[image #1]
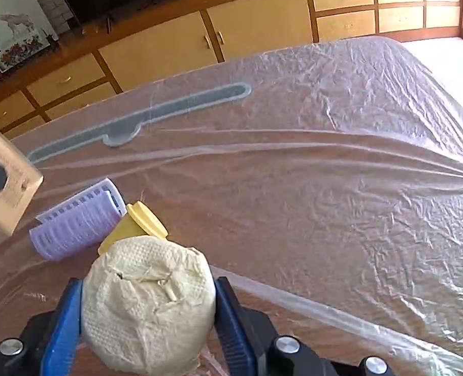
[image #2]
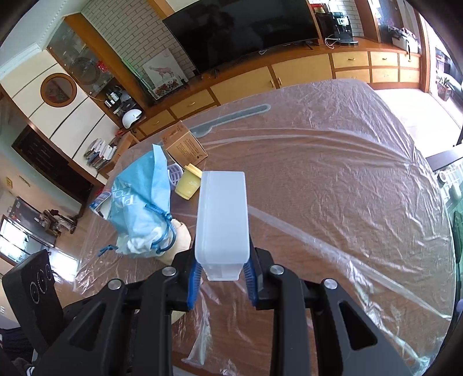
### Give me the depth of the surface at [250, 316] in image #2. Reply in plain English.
Somewhere near 12.9 cm.

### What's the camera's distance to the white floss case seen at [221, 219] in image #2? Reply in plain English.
8.3 cm.

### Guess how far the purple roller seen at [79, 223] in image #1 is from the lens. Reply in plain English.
About 20.0 cm from the camera.

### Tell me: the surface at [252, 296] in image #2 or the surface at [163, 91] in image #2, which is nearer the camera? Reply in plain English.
It's the surface at [252, 296] in image #2.

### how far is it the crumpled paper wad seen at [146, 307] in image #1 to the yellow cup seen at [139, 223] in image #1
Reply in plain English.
The distance is about 9.8 cm.

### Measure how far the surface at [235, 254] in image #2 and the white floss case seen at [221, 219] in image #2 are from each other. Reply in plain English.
Looks like 1.8 cm.

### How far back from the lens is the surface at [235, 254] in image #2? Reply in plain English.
Depth: 7.4 cm.

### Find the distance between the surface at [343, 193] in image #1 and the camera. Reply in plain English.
The surface at [343, 193] in image #1 sits about 21.5 cm away.

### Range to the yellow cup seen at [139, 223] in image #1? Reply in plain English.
19.0 cm or so.

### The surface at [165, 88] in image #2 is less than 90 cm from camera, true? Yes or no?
no

